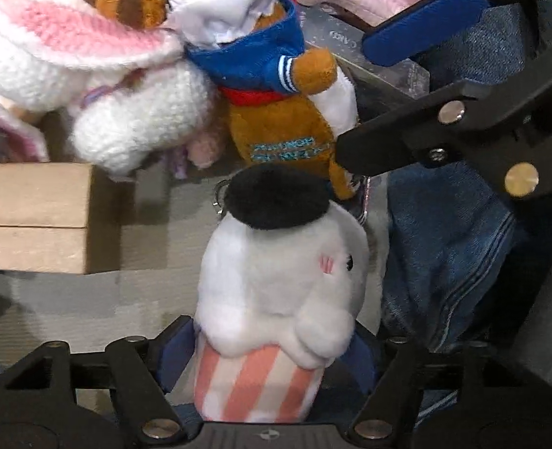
Seen from the camera, point [114, 300] lies at a depth of 8.0 inches.
The distance of point [133, 401] from point [39, 445] is about 1.0 inches.
The estimated depth of point [39, 445] from the camera is 1.8 inches.
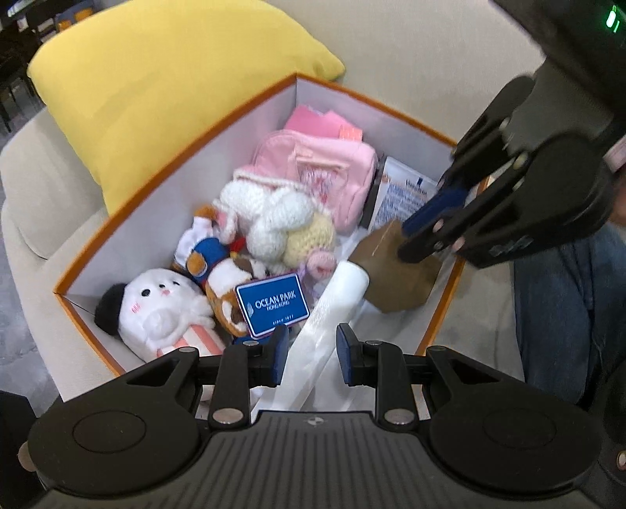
Seen from the camera, point [550, 275] lies at a depth of 10.2 inches.
The distance of point [114, 78] from point [550, 275] is about 22.4 inches.
The estimated depth of point [114, 78] from the camera is 9.3 inches.
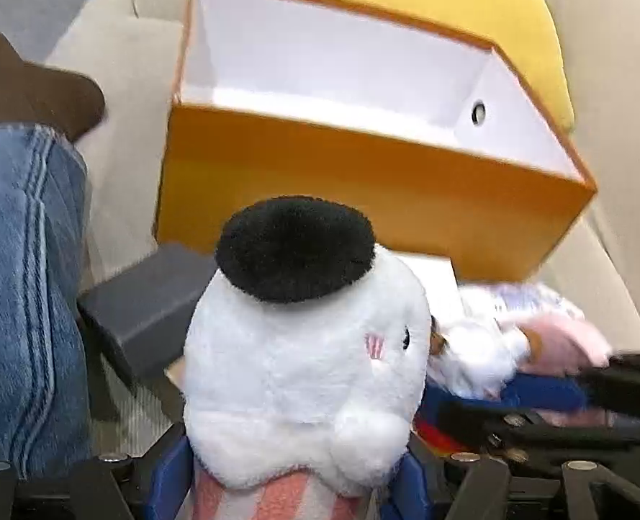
Seen from the camera, point [353, 88] lies at a depth of 19.7 inches.
The distance of point [414, 371] from point [484, 472] is about 1.2 inches.
The estimated depth of point [400, 377] from the camera is 4.5 inches.
